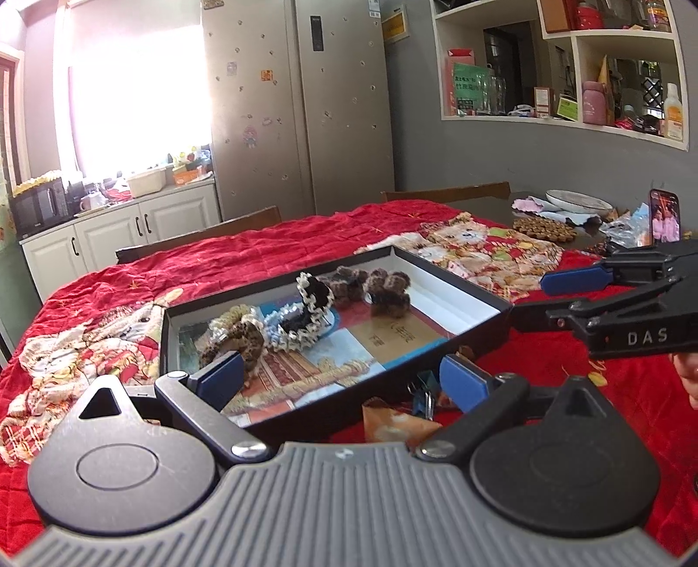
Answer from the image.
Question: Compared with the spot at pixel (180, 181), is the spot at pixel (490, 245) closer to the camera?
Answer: Yes

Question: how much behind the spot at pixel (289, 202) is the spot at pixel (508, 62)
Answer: About 28.1 inches.

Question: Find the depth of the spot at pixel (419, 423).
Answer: Its depth is about 7.6 inches.

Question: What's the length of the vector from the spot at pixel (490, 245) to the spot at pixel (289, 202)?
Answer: Around 45.3 inches.

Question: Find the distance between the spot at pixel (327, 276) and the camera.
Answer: I'd estimate 16.3 inches.

